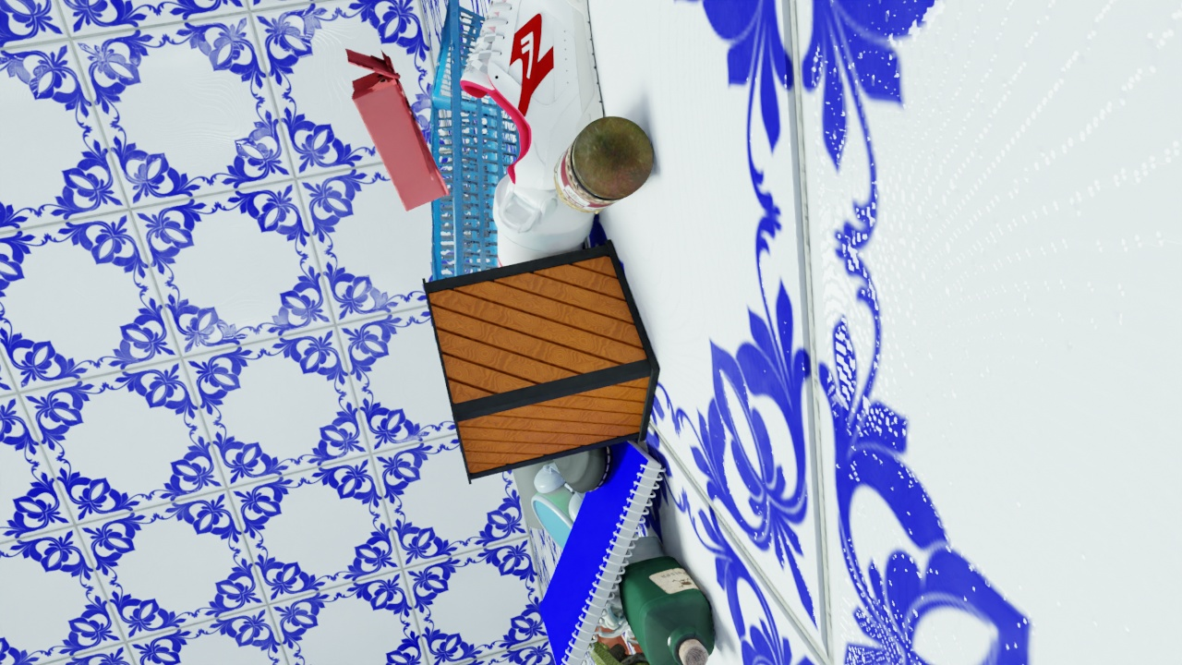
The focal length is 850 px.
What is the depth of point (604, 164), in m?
0.594
